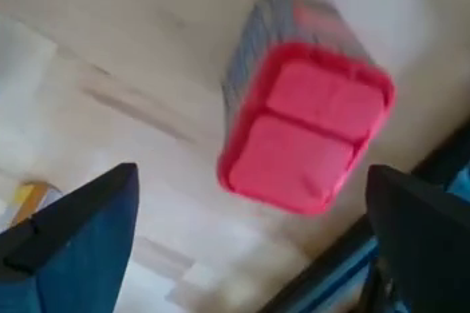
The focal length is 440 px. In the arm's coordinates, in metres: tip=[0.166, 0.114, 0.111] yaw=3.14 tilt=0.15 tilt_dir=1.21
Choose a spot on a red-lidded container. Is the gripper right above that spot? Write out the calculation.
Red-lidded container: pixel (305, 134)
Going straight down, the gripper lands at: (255, 98)
Gap right in the image ≈ 0.018 m
Gap up in the image ≈ -0.013 m
Image right, in the arm's axes = (cos(yaw), sin(yaw)) = (cos(3.14), sin(3.14)) = (-1.000, 0.002)
Image up, in the arm's axes = (-sin(yaw), cos(yaw)) = (-0.002, -1.000)
Move = gap right × image right + gap up × image up = 0.018 × (-1.000, 0.002) + (-0.013) × (-0.002, -1.000) = (-0.018, 0.013) m
Goal = tip + move = (0.166, 0.114) + (-0.018, 0.013) = (0.148, 0.127) m
Length of the move = √((-0.018)² + 0.013²) = 0.022 m
Lined up (within 0.02 m)? 0.022 ≥ 0.02, so no
